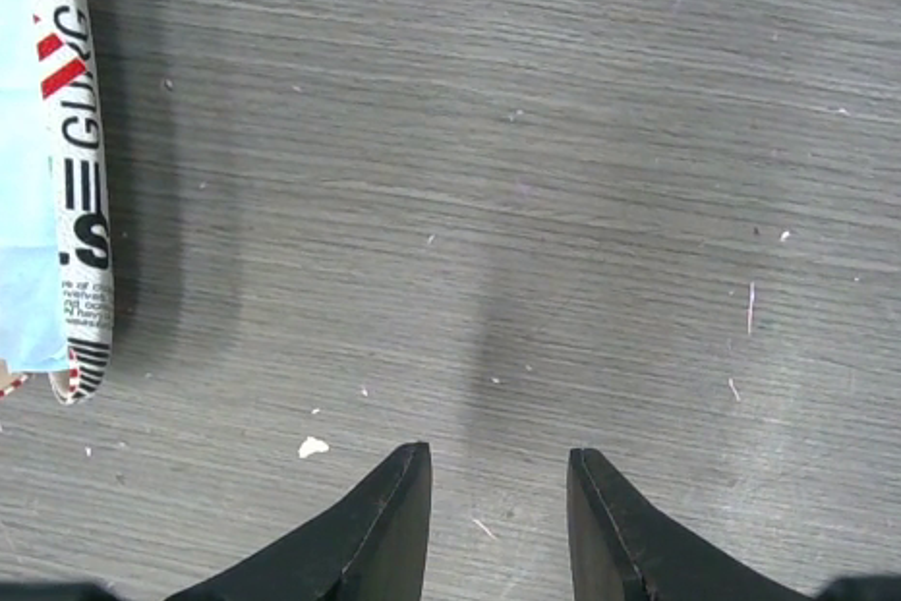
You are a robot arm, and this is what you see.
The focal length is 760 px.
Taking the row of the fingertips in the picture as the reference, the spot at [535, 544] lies below it.
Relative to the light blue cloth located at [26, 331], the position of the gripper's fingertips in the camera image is lower.
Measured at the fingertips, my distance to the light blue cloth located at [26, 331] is 174 millimeters.
